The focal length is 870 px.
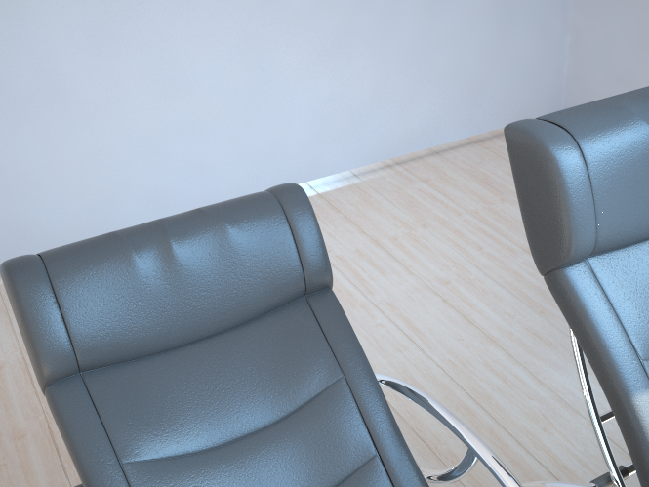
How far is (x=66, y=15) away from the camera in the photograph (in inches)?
136

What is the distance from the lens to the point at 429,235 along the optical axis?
12.7 feet

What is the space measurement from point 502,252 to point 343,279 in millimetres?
705

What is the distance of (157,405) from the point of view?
6.50 feet

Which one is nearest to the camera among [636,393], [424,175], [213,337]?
[636,393]

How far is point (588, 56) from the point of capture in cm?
460

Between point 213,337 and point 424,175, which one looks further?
point 424,175

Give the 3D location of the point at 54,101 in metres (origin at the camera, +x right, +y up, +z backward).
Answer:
(-1.09, 0.57, -3.58)

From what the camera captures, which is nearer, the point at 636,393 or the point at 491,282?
the point at 636,393

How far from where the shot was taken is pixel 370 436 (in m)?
2.01

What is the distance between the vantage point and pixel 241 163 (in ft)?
13.4

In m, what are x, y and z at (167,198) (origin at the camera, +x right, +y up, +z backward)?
(-0.71, 0.21, -4.00)

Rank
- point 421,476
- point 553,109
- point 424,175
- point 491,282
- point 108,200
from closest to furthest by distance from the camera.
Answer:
point 421,476 < point 491,282 < point 108,200 < point 424,175 < point 553,109

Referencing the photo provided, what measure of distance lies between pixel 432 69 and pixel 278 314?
8.31 ft

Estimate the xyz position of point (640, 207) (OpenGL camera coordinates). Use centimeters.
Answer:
(67, 8, -180)

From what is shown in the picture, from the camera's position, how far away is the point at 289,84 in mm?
4031

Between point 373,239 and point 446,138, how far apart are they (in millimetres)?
1020

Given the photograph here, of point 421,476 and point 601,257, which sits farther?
point 421,476

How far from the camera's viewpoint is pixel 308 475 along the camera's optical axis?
1.97 m

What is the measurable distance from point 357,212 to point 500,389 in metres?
1.40

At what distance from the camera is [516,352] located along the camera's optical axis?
10.2 ft

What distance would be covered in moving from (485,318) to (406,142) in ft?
4.80

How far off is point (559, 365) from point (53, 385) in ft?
5.82
